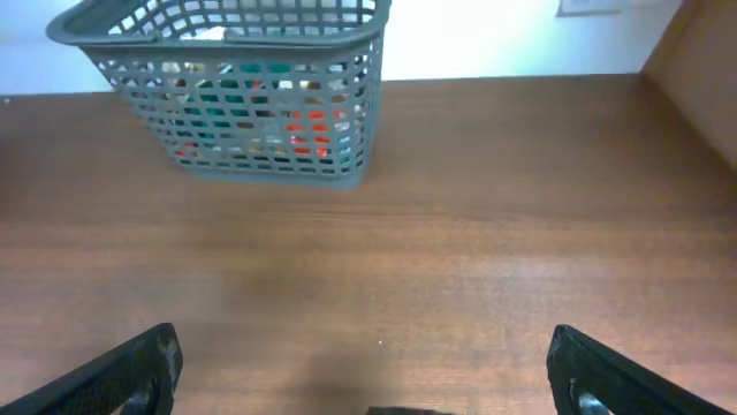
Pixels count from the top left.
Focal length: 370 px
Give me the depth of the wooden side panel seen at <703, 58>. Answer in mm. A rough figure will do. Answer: 693 mm
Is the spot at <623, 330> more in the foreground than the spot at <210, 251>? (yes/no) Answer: Yes
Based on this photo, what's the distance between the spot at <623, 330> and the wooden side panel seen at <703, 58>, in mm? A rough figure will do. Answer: 583 mm
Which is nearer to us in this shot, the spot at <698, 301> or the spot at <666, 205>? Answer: The spot at <698, 301>
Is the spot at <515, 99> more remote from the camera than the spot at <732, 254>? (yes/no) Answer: Yes
